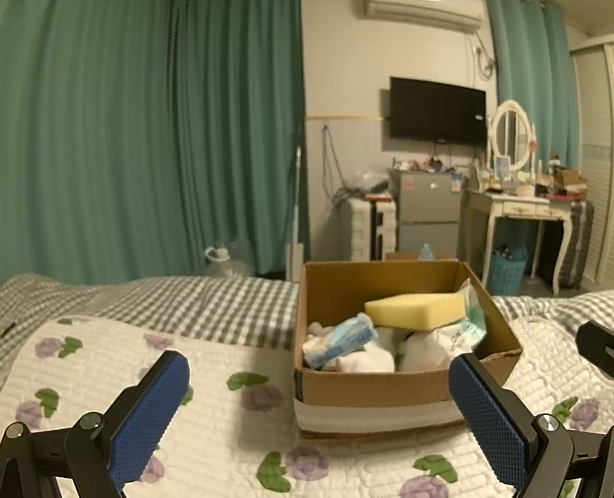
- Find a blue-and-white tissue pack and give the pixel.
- (343, 339)
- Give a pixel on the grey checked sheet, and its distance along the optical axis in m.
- (198, 306), 0.49 meters
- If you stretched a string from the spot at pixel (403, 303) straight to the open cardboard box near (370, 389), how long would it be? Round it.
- Roughly 0.11 meters in a straight line.
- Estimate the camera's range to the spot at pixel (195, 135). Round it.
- Depth: 2.01 meters.
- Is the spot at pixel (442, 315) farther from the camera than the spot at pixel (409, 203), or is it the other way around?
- That would be the spot at pixel (409, 203).
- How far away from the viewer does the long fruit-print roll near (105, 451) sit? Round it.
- I don't see a long fruit-print roll.
